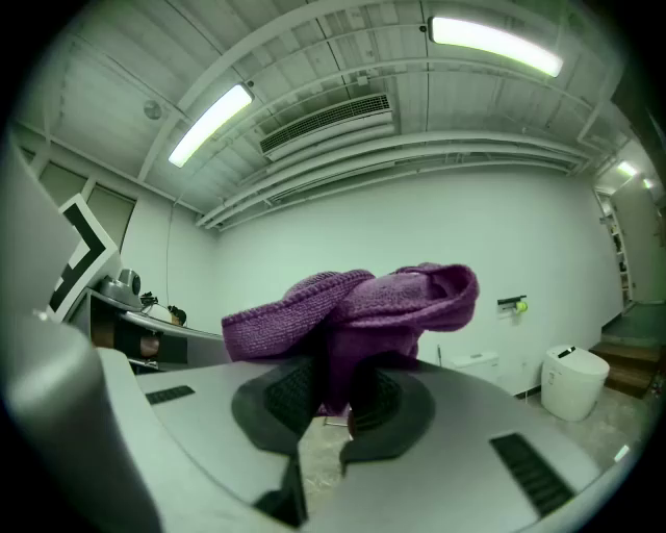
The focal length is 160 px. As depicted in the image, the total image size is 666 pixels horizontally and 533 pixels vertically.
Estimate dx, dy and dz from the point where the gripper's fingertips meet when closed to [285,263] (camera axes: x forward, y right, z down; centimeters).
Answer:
(177.7, -61.0, -8.8)

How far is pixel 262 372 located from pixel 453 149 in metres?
1.957

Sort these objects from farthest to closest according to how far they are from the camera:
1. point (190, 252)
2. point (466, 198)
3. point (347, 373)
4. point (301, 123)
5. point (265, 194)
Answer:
1. point (190, 252)
2. point (265, 194)
3. point (466, 198)
4. point (301, 123)
5. point (347, 373)

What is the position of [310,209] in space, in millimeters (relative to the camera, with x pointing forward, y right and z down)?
(1915, -321, -718)

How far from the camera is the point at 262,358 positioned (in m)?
0.076

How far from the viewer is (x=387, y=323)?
0.243ft

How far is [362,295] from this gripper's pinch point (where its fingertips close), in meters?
0.048

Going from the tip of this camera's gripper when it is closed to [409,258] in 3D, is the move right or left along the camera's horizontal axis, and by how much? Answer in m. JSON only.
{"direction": "right", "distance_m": 0.697}

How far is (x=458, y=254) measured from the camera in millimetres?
1259

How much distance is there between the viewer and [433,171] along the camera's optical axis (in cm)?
146.9

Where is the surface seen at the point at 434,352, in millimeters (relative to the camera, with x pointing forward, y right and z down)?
(1177, 876, 764)

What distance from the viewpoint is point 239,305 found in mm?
2051

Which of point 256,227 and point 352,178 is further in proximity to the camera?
point 256,227

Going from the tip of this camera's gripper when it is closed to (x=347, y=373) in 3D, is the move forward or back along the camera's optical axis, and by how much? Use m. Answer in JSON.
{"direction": "back", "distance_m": 0.022}

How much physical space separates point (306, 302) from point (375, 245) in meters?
1.536

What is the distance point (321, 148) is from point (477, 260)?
1.820 metres

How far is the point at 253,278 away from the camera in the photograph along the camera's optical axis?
204.0 centimetres

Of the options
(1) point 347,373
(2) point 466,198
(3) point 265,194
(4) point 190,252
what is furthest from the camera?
(4) point 190,252

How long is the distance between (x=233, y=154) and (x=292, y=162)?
0.812 m

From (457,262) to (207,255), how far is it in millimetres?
3590

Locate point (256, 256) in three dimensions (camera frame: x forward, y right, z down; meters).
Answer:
(2.100, -1.127, -0.143)

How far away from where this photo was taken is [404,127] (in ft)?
4.155

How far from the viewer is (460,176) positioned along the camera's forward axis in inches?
53.24

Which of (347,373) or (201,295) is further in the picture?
(201,295)

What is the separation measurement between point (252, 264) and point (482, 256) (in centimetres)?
272.5

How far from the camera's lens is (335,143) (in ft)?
4.145

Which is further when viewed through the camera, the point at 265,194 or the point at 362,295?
the point at 265,194
